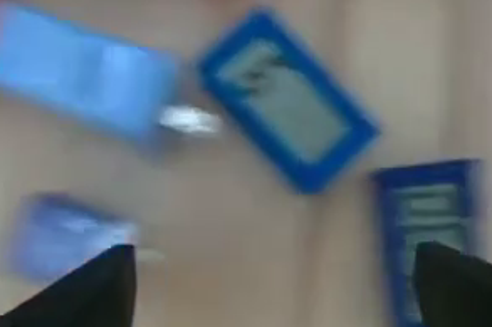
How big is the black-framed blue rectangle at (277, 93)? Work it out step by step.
True span ~ 6.2 cm
Edges: (227, 38), (345, 166)
Span in the image = sqrt((345 - 227)**2 + (166 - 38)**2) = 174 px
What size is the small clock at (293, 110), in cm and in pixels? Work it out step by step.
True span ~ 6.2 cm
Edges: (226, 37), (345, 166)
Span in the image = sqrt((345 - 226)**2 + (166 - 37)**2) = 176 px
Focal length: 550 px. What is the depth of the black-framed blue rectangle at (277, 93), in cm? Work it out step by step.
Depth = focal length * true span / span in the image = 550 * 6.2 / 174 = 19.6 cm
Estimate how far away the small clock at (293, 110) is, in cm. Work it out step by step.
Depth = focal length * true span / span in the image = 550 * 6.2 / 176 = 19.4 cm
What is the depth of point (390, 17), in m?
0.211
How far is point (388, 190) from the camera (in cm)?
19.2
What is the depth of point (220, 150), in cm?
20.3
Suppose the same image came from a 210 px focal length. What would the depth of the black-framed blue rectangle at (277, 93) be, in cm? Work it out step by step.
Depth = focal length * true span / span in the image = 210 * 6.2 / 174 = 7.5 cm
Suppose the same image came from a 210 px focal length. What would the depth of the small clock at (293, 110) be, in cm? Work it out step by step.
Depth = focal length * true span / span in the image = 210 * 6.2 / 176 = 7.4 cm
